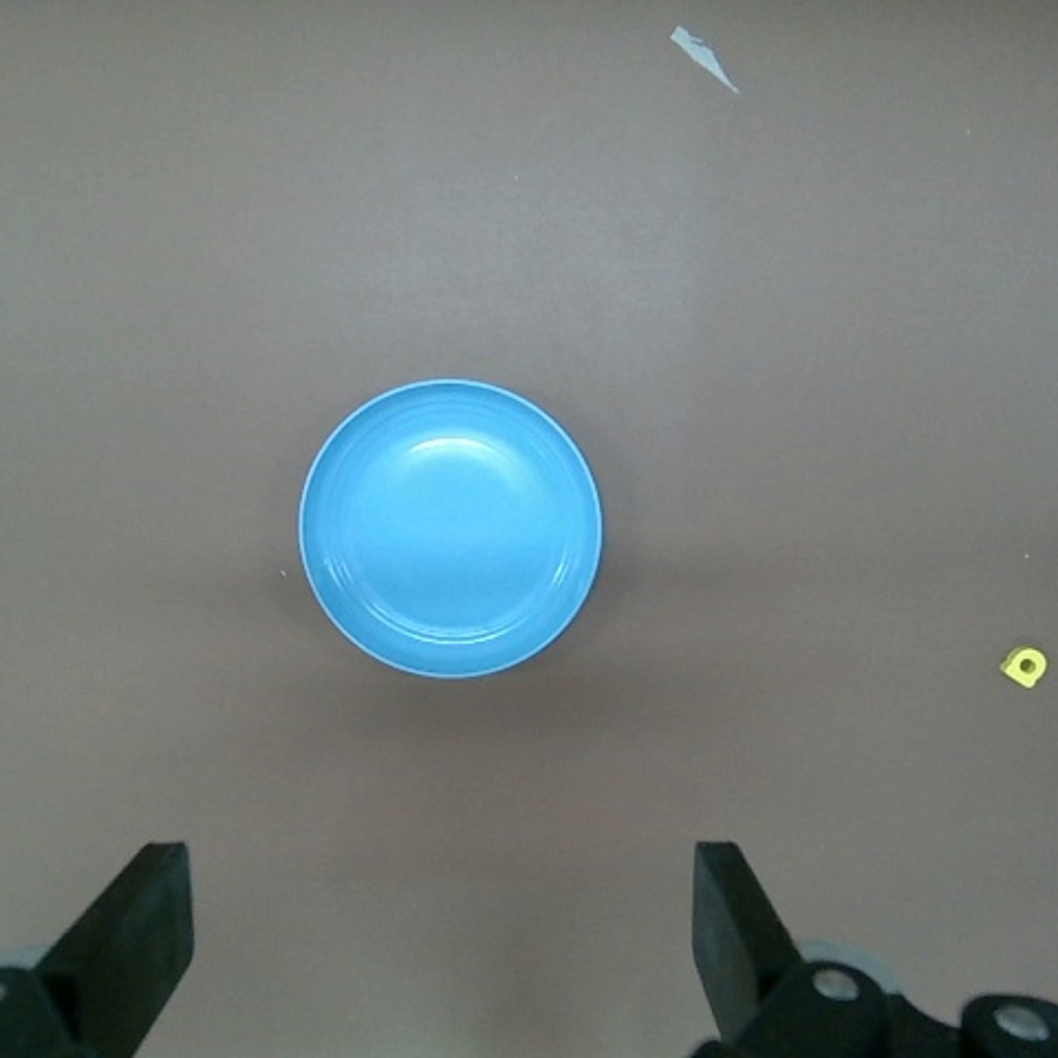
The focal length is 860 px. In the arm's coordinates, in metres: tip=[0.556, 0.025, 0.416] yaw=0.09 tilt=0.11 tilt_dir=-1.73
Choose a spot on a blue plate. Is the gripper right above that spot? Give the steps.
Blue plate: pixel (450, 505)
Going straight down, the gripper lands at: (500, 508)
Gap right in the picture: about -0.033 m
Gap up in the picture: about 0.002 m
Picture right, in the arm's axes = (cos(yaw), sin(yaw)) = (cos(0.09), sin(0.09)) = (0.996, 0.090)
Picture up, in the arm's axes = (-sin(yaw), cos(yaw)) = (-0.090, 0.996)
Move = gap right * picture right + gap up * picture up = -0.033 * (0.996, 0.090) + 0.002 * (-0.090, 0.996) = (-0.033, -0.001) m
Target = tip + move = (0.556, 0.025) + (-0.033, -0.001) = (0.523, 0.024) m
Distance to move = sqrt((-0.033)^2 + (-0.001)^2) = 0.033 m
Lined up (within 0.02 m)? 0.033 >= 0.02, so no
